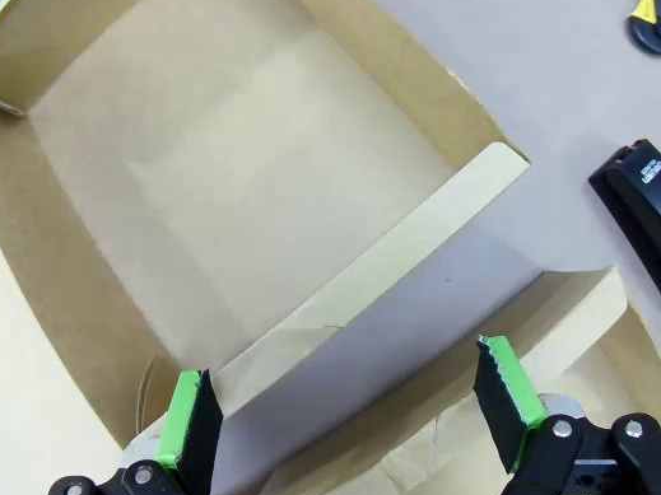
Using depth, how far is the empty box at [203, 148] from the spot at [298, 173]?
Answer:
0.056 meters.
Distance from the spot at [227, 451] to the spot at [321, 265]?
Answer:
0.116 meters.
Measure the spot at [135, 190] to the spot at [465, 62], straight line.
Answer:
0.200 meters.
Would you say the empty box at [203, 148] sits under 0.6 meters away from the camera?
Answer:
Yes.
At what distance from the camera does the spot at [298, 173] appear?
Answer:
0.239 meters.
